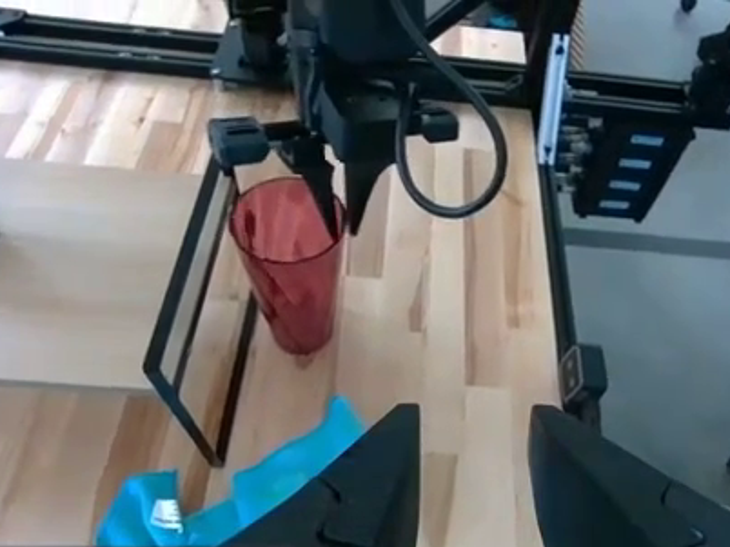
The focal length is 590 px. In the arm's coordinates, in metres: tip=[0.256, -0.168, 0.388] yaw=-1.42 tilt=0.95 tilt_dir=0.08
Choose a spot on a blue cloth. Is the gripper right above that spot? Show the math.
Blue cloth: pixel (142, 526)
Where the gripper would land: below the image
Offset right in the image ≈ -0.195 m
Offset up in the image ≈ 0.081 m
Image right, in the arm's axes = (cos(yaw), sin(yaw)) = (cos(-1.42), sin(-1.42)) = (0.150, -0.989)
Image up, in the arm's axes = (-sin(yaw), cos(yaw)) = (0.989, 0.150)
Move = offset right × image right + offset up × image up = -0.195 × (0.150, -0.989) + 0.081 × (0.989, 0.150) = (0.051, 0.205) m
Goal = tip + move = (0.256, -0.168) + (0.051, 0.205) = (0.307, 0.037) m
Length of the move = √(0.051² + 0.205²) = 0.211 m
Lined up (within 0.02 m)? 0.211 ≥ 0.02, so no
